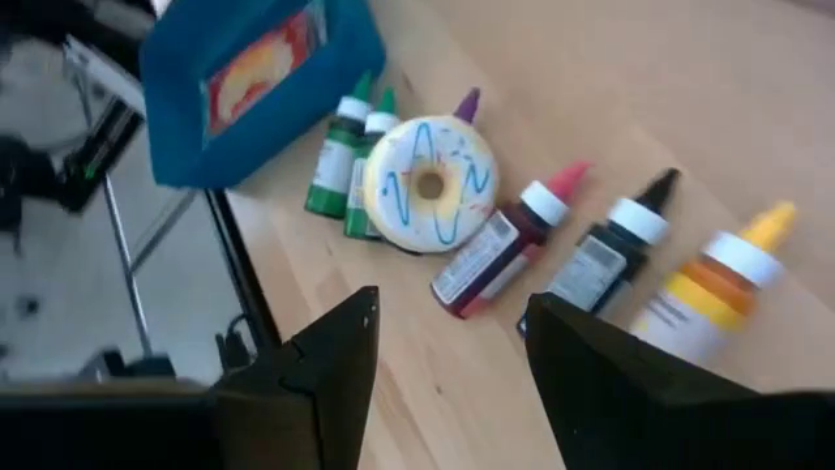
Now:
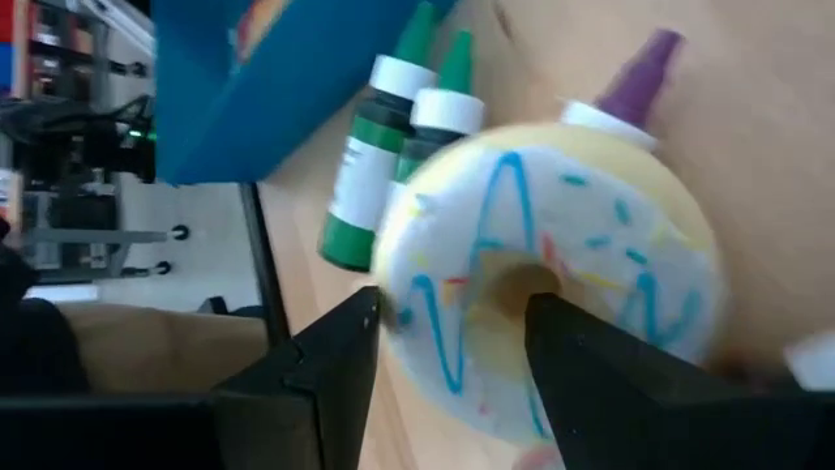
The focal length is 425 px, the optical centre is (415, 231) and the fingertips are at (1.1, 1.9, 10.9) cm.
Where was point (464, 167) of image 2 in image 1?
[407, 128]
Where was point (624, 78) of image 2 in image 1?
[462, 104]
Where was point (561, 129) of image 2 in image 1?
[441, 117]
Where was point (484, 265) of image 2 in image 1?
[416, 166]
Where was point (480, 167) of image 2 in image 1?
[413, 127]
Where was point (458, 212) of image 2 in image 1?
[406, 144]
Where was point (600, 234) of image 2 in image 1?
[455, 149]
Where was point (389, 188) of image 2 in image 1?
[353, 165]
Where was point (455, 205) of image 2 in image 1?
[405, 141]
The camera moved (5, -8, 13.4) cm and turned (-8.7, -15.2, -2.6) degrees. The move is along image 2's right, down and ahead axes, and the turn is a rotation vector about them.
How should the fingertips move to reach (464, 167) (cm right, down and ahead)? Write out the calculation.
In image 1: (407, 128)
Lens distortion: small
Corrected for the turn = (407, 128) rotated by (8.7, 15.2, 2.6) degrees = (531, 54)
Shift in y = 54 - 167 = -113 px
Pixels from centre = 54 - 231 = -177 px
Depth = (focal length · move down - pixels from centre · move ahead) / shift = (425 · (-8) - (-177) · 13.4) / (-113) = (-3400 - (-2371.8)) / (-113) = -1028.2 / (-113) = 9.1 cm
Right of the camera = (x - centre x) · depth / focal length = (464 - 415) · 9.1 / 425 = 1.0 cm
Down from the camera = (y - centre y) · depth / focal length = (167 - 231) · 9.1 / 425 = -1.4 cm
Offset = (right, down, depth) - fingertips = (1.0, -1.4, 9.1) - (1.1, 1.9, 10.9) = (-0.1, -3.3, -1.8) cm
Would the fingertips close on that exact spot? no
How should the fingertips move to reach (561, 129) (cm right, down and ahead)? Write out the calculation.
In image 1: (441, 117)
Lens distortion: small
Corrected for the turn = (441, 117) rotated by (8.7, 15.2, 2.6) degrees = (572, 39)
Shift in y = 39 - 129 = -90 px
Pixels from centre = 39 - 231 = -192 px
Depth = (focal length · move down - pixels from centre · move ahead) / shift = (425 · (-8) - (-192) · 13.4) / (-90) = (-3400 - (-2572.8)) / (-90) = -827.2 / (-90) = 9.2 cm
Right of the camera = (x - centre x) · depth / focal length = (561 - 415) · 9.2 / 425 = 3.2 cm
Down from the camera = (y - centre y) · depth / focal length = (129 - 231) · 9.2 / 425 = -2.2 cm
Offset = (right, down, depth) - fingertips = (3.2, -2.2, 9.2) - (1.1, 1.9, 10.9) = (2.1, -4.1, -1.7) cm
Would the fingertips close on that exact spot? no
